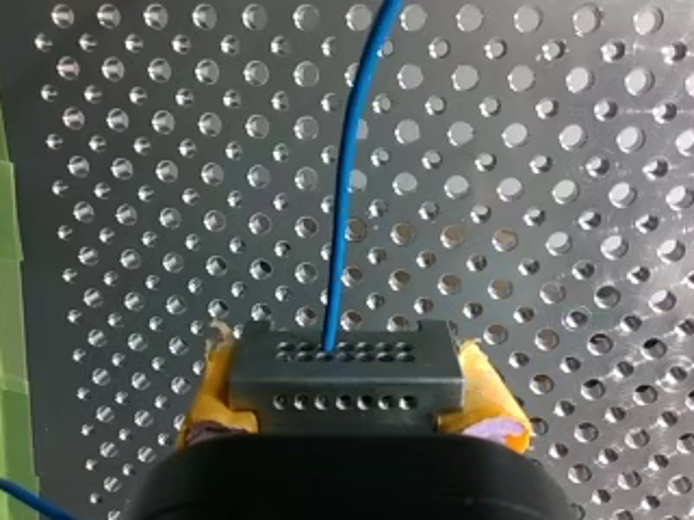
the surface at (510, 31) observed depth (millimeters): 237
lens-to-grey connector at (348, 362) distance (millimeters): 128
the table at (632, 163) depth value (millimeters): 242
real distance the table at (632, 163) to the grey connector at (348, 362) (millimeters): 164
